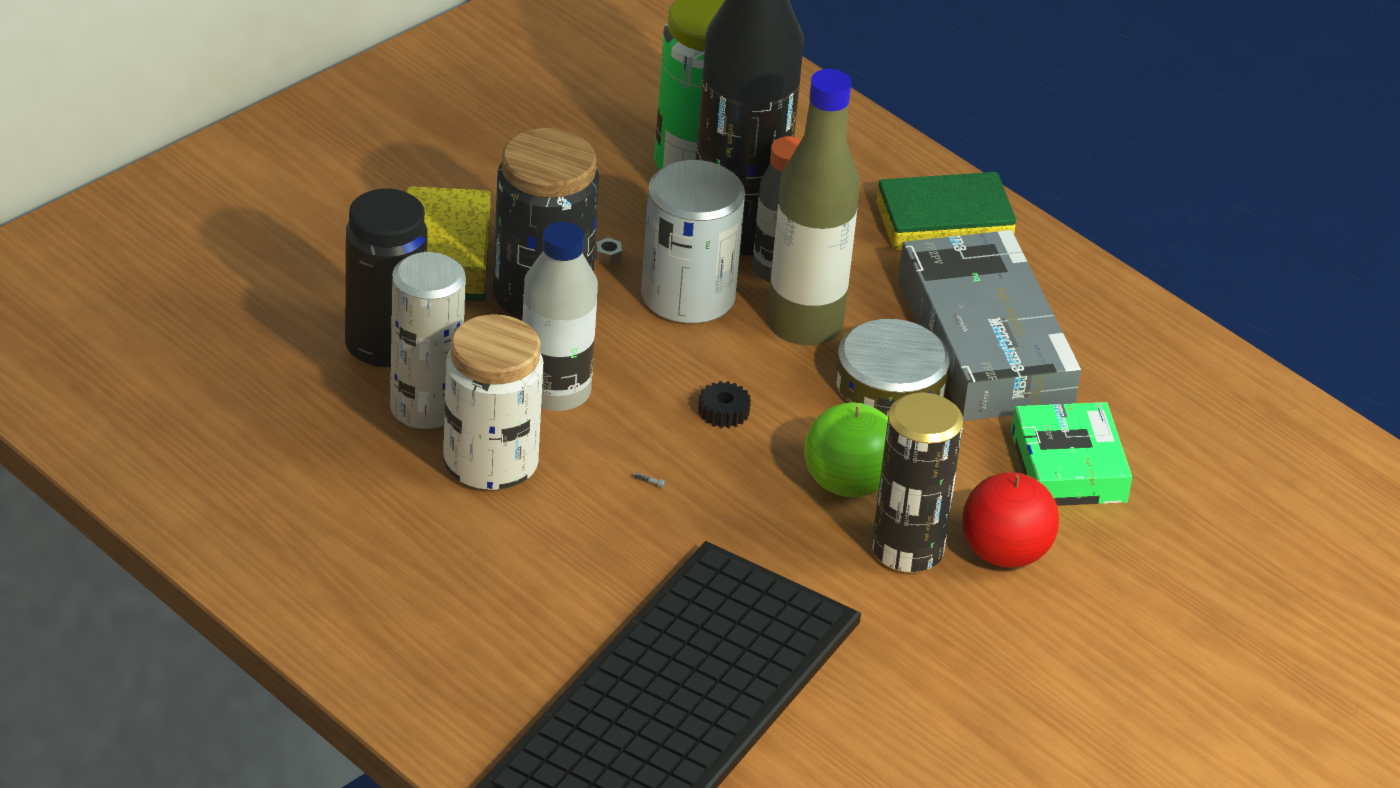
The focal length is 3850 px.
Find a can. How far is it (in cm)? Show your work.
Position in the image: (692, 241)
Endpoints: (686, 323), (699, 160)
Apparent size = √((699 - 686)² + (323 - 160)²) = 164 px
True size ≈ 12.7 cm
Depth = focal length · true size / apparent size = 3850 · 12.7 / 164 = 298.1 cm
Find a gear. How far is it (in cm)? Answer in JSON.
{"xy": [724, 404], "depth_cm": 290.0}
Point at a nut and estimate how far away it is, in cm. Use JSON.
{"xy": [608, 251], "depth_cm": 303.7}
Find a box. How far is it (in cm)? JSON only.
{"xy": [989, 323], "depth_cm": 295.3}
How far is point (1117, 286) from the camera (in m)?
3.06
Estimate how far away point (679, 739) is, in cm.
262.6
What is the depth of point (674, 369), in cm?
294.9
